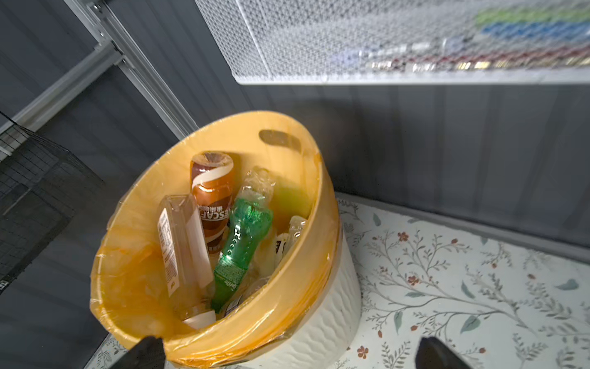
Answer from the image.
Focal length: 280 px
the point at (581, 119) distance to camera ... 11.4 inches
the point at (344, 145) depth (from camera) ... 20.0 inches
foreground pick, the point at (411, 327) vs the point at (30, 308) ... the point at (411, 327)
closer one (the point at (354, 218), the point at (493, 110)) ... the point at (493, 110)
the point at (563, 241) depth value ... 16.3 inches
the point at (581, 119) → the point at (30, 308) length ... 35.2 inches
